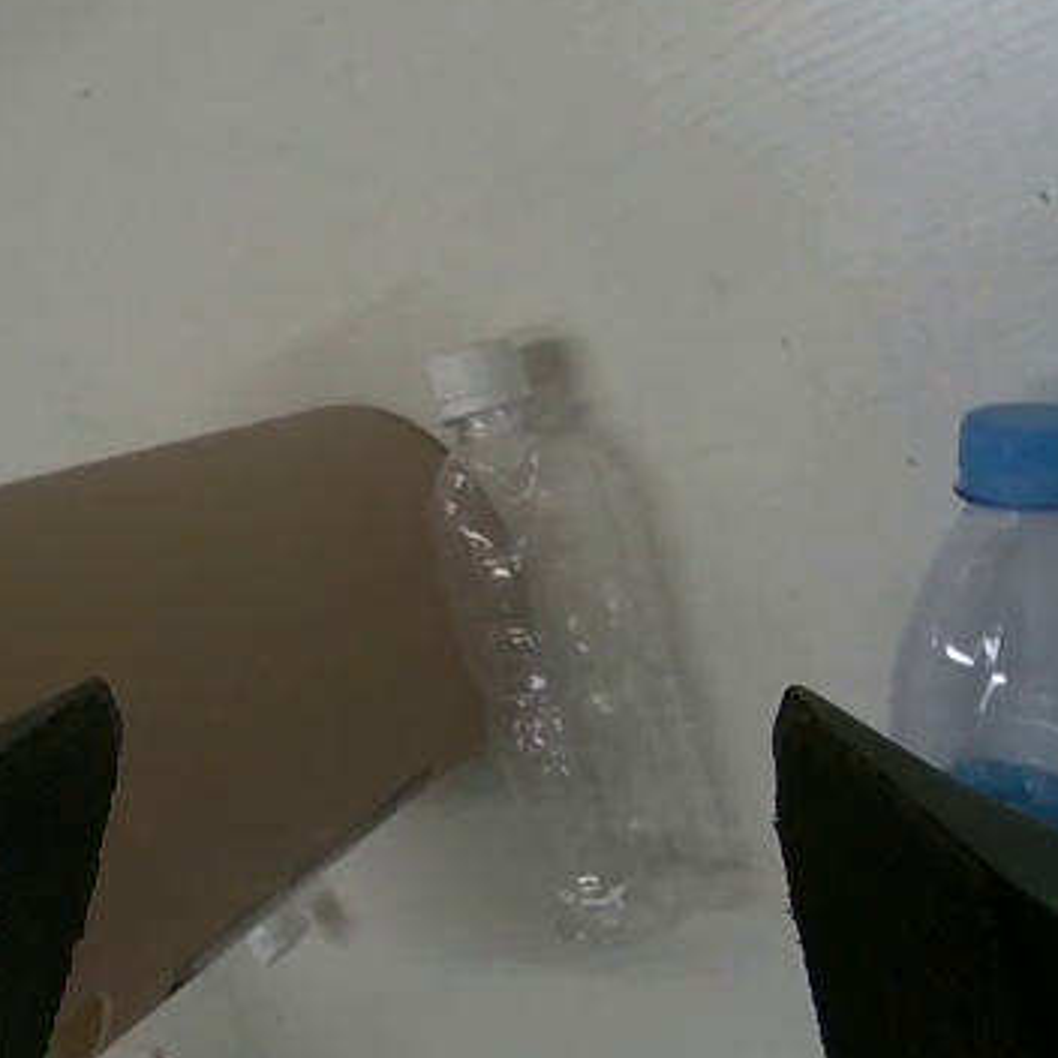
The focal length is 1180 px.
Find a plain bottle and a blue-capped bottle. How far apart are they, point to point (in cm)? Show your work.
Plain bottle: pixel (569, 650), depth ≈ 44.7 cm
Blue-capped bottle: pixel (1026, 635), depth ≈ 33.8 cm
Offset in the image plane ≈ 12.5 cm
Depth offset = 44.7 - 33.8 = 10.9 cm
Total distance = √(offset in the image plane² + depth offset²) = √(12.5² + 10.9²) = 16.6 cm
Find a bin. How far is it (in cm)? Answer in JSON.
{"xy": [133, 650], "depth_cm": 33.6}
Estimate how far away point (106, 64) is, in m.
0.508
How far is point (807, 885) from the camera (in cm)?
13.1
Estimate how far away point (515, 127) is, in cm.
38.9
